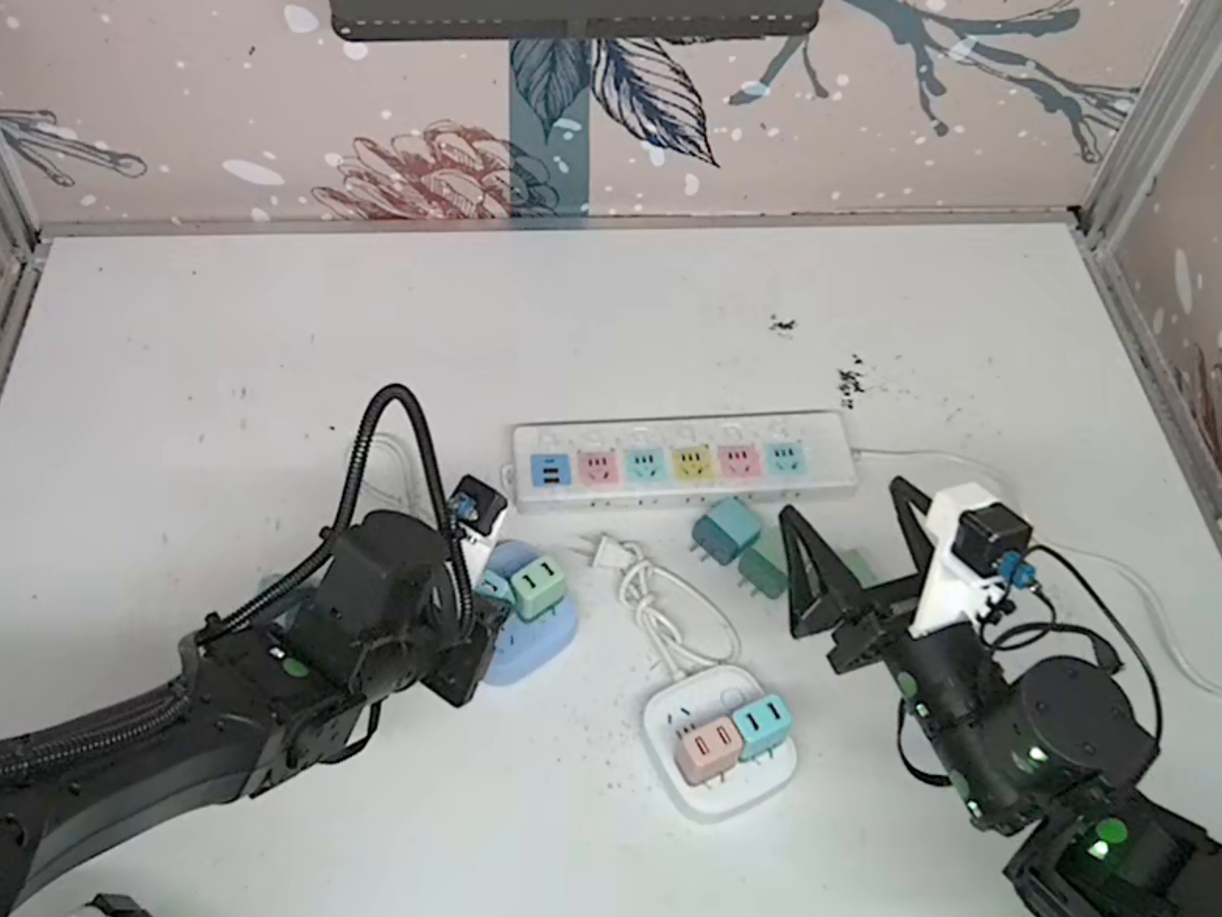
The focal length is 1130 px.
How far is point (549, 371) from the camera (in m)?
1.110
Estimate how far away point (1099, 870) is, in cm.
59.7
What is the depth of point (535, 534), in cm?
98.6
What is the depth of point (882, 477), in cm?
102.9
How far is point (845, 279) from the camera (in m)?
1.197
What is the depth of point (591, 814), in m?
0.852
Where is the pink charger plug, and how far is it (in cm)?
(709, 752), 79.9 cm
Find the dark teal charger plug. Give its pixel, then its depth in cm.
(727, 532), 96.4 cm
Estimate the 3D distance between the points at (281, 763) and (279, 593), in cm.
10.1
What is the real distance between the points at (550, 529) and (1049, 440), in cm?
47.6
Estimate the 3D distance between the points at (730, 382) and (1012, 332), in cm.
29.8
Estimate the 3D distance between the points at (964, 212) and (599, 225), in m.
0.415
